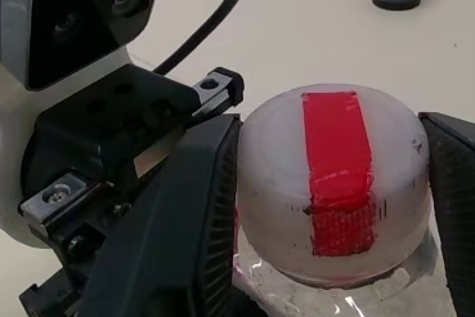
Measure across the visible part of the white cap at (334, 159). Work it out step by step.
True size ≈ 3.8 cm
Edge pixels: (334, 85), (334, 285)
Size in pixels = 285 - 85 = 200 px
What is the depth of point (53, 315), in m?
0.15
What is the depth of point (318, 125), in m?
0.09
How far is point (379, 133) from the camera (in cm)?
9.1
